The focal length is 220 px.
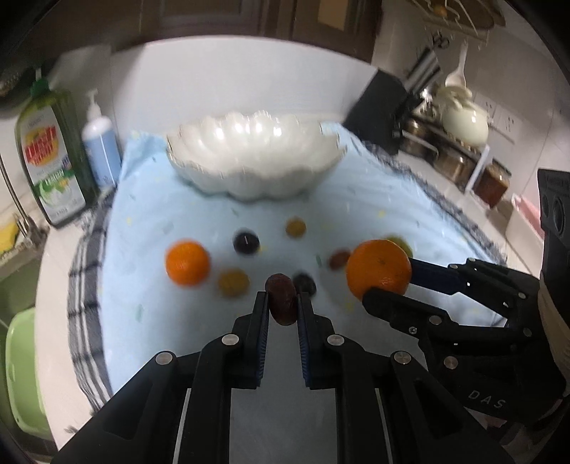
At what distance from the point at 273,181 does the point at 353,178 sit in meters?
0.202

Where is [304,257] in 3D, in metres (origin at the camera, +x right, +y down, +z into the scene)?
(0.025, 0.016, 0.240)

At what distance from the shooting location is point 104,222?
0.754 feet

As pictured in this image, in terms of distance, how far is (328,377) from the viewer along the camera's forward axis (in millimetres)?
64

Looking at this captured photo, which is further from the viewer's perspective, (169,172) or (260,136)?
(260,136)

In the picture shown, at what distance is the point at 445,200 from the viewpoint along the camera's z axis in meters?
0.399

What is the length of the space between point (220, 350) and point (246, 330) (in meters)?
0.018

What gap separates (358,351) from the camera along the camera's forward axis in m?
0.070

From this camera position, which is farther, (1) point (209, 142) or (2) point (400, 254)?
(1) point (209, 142)

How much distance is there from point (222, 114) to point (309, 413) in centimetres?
50.5

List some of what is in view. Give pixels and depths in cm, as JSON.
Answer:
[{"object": "date", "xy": [281, 299], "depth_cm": 11.7}]

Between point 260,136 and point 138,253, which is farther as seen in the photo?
point 260,136

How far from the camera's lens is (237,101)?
1.295ft

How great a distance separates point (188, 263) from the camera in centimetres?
18.3

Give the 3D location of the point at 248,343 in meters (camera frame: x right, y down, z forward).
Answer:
(-0.013, 0.039, 0.078)

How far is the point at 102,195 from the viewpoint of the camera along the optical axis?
0.275m

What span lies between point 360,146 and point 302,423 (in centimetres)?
55.8

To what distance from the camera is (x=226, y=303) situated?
19.0cm
